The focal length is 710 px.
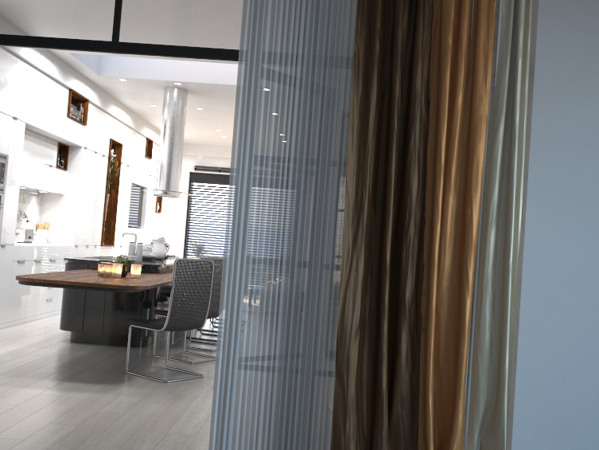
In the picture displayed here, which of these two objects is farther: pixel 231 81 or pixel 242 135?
pixel 231 81

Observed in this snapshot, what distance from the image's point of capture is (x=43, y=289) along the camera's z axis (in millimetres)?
9176

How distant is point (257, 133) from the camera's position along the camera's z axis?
3283 millimetres

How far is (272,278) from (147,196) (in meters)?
11.4

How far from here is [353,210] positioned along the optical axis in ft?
10.2

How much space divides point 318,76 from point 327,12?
0.99 ft

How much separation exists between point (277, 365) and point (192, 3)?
6.06 feet

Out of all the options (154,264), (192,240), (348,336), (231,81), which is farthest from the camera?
(192,240)

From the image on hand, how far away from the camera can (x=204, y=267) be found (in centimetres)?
606

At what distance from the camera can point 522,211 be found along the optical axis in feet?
10.9

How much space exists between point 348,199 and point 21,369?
3.98 metres

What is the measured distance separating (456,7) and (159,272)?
4993 mm

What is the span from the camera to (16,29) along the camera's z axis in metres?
3.58

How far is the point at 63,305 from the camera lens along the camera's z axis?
24.2 feet

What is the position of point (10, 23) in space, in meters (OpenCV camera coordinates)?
(-1.47, -1.03, 3.58)

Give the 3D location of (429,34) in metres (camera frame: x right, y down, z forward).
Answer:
(0.59, -0.87, 3.22)

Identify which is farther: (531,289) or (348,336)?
(531,289)

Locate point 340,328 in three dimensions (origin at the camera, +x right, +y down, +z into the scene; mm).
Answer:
(178, 445, 3040)

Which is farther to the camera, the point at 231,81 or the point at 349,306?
the point at 231,81

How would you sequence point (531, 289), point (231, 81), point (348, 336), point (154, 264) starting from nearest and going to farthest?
point (348, 336) → point (531, 289) → point (154, 264) → point (231, 81)

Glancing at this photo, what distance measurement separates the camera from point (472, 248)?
10.2 feet

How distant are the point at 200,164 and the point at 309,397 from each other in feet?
43.8

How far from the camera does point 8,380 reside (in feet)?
17.8
